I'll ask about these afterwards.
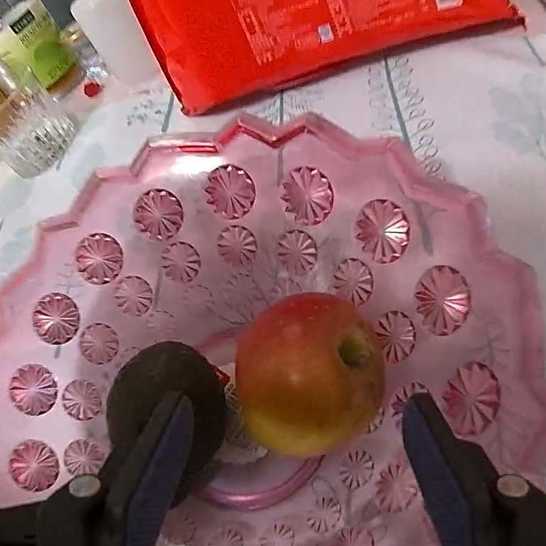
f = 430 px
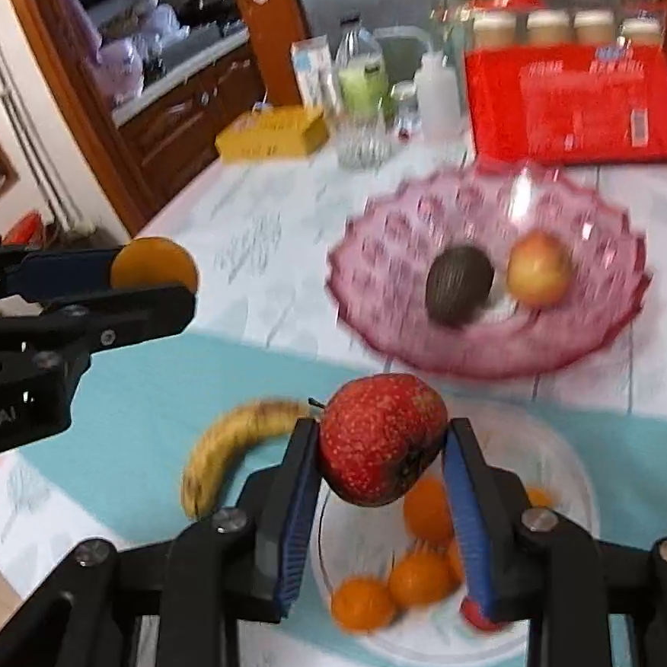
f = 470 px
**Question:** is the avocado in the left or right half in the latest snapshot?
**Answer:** right

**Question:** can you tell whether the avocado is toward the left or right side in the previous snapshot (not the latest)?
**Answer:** left

